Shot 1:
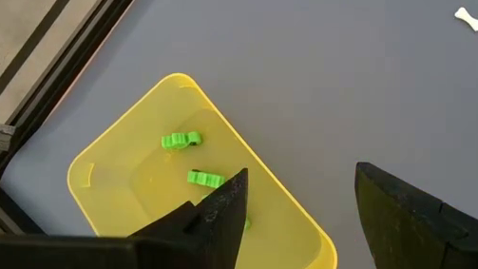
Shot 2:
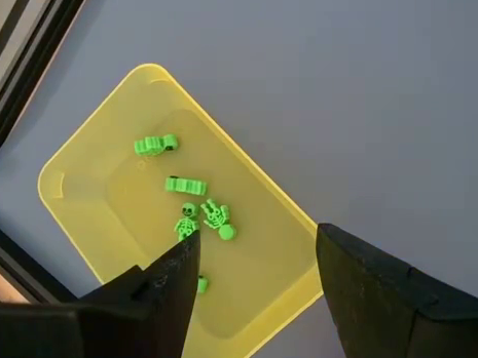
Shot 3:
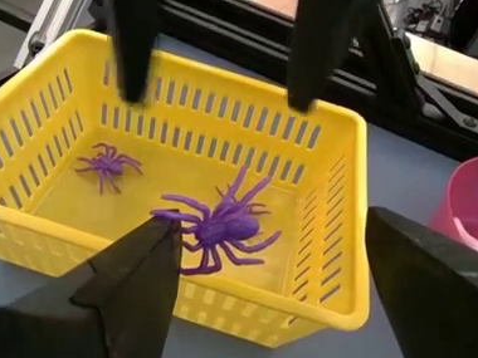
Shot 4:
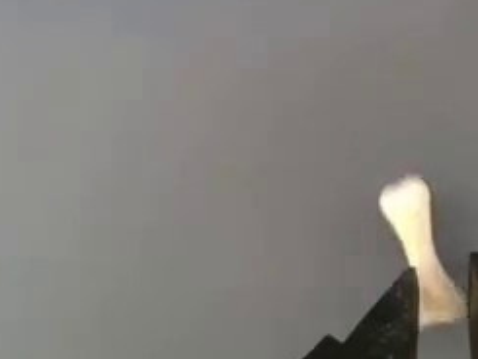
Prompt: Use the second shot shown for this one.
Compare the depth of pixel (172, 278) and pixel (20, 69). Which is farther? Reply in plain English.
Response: Between pixel (172, 278) and pixel (20, 69), the one lying at greater depth is pixel (20, 69).

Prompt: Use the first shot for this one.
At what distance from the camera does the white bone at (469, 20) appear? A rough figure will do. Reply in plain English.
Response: The white bone at (469, 20) lies at roughly 25 centimetres from the camera.

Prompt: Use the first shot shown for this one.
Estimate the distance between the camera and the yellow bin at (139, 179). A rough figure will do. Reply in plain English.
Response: The distance between the camera and the yellow bin at (139, 179) comes out to 31 centimetres.

